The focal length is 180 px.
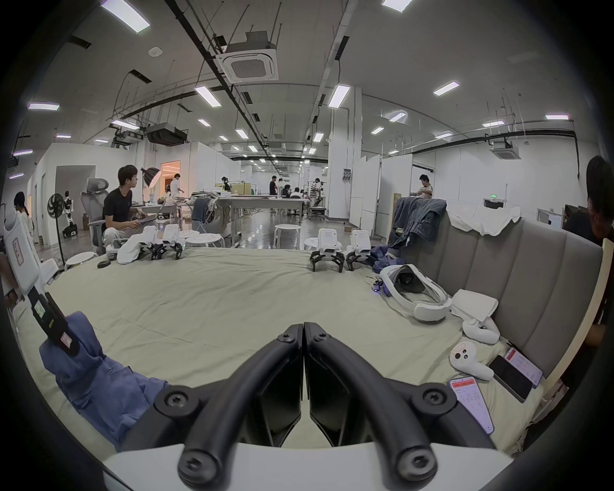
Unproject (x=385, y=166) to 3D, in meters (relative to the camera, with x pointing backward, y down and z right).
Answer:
(-3.424, -1.702, 1.678)

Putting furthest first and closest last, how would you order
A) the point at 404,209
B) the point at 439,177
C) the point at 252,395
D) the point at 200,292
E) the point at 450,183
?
the point at 439,177 → the point at 450,183 → the point at 404,209 → the point at 200,292 → the point at 252,395

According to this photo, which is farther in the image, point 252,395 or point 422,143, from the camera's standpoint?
point 422,143

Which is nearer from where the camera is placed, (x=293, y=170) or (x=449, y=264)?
(x=449, y=264)

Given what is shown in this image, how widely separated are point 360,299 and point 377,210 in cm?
365.5

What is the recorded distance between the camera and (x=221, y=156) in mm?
6592

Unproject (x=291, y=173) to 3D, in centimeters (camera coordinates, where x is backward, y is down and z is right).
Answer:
(-704.3, -295.2, -65.1)

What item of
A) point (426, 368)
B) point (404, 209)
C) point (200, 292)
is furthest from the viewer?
point (404, 209)

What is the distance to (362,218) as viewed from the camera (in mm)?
4412

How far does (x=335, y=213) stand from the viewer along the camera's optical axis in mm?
6020

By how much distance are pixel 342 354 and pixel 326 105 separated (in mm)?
7415

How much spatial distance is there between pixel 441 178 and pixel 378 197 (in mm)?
5187

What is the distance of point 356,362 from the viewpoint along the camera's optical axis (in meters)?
0.061

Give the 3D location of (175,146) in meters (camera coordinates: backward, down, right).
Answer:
(-5.265, -3.962, -5.275)

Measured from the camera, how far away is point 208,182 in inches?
249.74

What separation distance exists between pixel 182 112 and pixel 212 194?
6.215 meters

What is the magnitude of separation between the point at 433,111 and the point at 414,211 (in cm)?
796.9

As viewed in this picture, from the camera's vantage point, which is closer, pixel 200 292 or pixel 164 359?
pixel 164 359

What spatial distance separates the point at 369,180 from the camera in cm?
396.8

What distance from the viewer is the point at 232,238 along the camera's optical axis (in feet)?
8.772

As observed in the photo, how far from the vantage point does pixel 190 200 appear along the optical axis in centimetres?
208.9

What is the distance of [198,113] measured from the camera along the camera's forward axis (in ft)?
16.800

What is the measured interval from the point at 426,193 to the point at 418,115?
4901 millimetres
